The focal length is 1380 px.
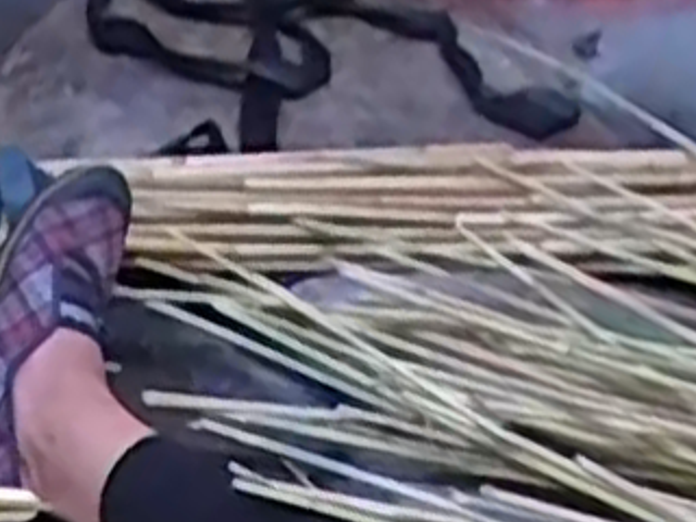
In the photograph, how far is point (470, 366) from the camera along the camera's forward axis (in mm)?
926

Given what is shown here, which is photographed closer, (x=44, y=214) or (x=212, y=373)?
(x=44, y=214)

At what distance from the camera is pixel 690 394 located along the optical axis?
0.89 m

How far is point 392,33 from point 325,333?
472 millimetres

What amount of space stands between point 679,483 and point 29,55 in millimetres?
744

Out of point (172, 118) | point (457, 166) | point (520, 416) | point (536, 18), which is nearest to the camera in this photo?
point (520, 416)

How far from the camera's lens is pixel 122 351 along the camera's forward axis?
106.8cm

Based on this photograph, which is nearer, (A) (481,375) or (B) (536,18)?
(A) (481,375)

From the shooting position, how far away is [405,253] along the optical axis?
3.298ft

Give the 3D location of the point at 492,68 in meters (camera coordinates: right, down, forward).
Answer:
(0.139, -0.185, 1.326)

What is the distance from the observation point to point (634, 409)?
89.0cm

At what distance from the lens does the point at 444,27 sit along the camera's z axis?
1.35 meters

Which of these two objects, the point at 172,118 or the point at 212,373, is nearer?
the point at 212,373

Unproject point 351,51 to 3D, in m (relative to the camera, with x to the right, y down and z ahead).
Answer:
(0.003, -0.202, 1.327)

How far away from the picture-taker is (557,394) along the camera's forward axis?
90.2 centimetres

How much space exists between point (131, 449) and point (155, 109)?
479 mm

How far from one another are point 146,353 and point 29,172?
0.528ft

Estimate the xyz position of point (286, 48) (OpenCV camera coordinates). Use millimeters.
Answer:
(-59, -202, 1315)

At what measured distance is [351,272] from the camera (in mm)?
1026

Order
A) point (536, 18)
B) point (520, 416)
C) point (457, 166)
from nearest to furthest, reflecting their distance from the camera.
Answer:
1. point (520, 416)
2. point (457, 166)
3. point (536, 18)

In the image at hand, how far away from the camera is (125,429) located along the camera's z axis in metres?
0.84

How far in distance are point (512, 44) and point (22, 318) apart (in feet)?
1.95

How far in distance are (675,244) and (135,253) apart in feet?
1.28
